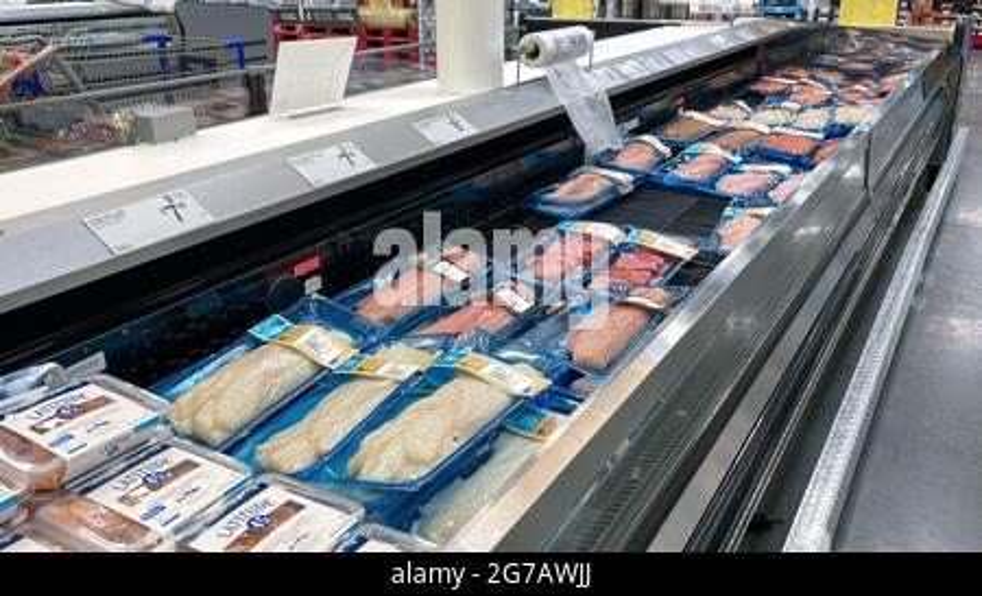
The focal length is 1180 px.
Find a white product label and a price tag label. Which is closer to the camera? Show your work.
White product label: at (276, 525), depth ≈ 135.3 cm
Price tag label: at (147, 221), depth ≈ 160.6 cm
Depths: 135.3 < 160.6
Answer: white product label
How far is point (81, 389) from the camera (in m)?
1.48
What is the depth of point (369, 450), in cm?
159.1
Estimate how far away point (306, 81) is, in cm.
215.4
